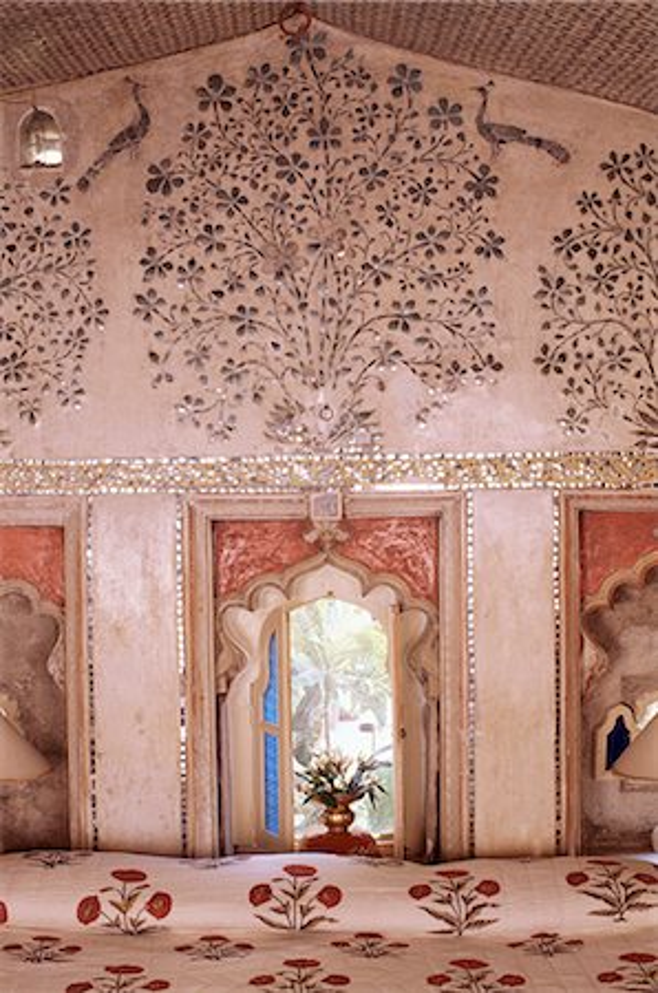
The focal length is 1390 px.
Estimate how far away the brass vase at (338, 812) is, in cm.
516.0
